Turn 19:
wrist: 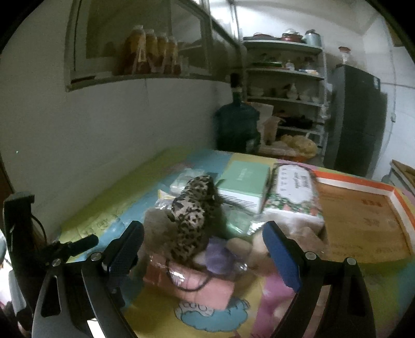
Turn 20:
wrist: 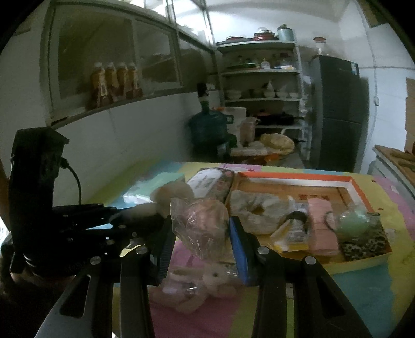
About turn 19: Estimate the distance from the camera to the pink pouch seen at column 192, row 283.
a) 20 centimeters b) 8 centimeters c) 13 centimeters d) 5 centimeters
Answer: c) 13 centimeters
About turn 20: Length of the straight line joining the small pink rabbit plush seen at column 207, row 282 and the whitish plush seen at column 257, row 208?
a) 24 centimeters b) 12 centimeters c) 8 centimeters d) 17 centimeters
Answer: d) 17 centimeters
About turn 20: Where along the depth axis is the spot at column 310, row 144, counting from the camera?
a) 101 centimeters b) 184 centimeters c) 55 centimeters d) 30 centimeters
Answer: b) 184 centimeters
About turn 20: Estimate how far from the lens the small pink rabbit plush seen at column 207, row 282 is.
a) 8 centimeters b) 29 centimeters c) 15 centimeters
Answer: c) 15 centimeters
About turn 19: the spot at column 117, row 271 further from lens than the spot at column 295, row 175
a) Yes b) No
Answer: b) No
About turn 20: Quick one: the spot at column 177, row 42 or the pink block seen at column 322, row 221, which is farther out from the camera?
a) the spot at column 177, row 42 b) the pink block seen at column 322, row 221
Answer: a) the spot at column 177, row 42
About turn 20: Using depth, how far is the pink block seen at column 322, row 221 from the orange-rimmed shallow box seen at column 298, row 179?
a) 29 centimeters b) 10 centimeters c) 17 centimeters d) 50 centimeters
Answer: c) 17 centimeters
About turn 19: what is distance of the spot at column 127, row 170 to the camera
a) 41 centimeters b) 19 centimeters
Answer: a) 41 centimeters
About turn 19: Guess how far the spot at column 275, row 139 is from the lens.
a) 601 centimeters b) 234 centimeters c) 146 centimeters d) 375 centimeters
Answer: c) 146 centimeters
